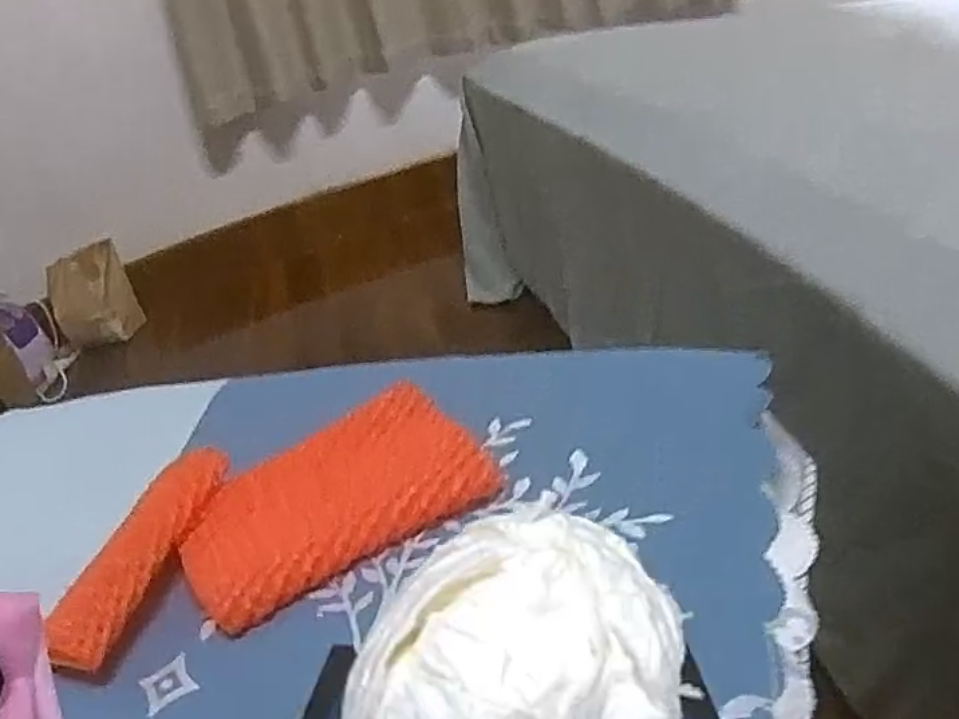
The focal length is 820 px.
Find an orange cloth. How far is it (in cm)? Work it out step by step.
Location: (377, 477)
Endpoints: (188, 578), (463, 430)
Apparent size = √((463 − 188)² + (578 − 430)²) = 312 px
Actual size ≈ 14.4 cm
Distance = focal length × actual size ÷ apparent size = 820 × 14.4 ÷ 312 = 37.8 cm
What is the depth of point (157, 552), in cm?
34.8
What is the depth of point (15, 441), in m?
0.530
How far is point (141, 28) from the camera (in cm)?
168.9
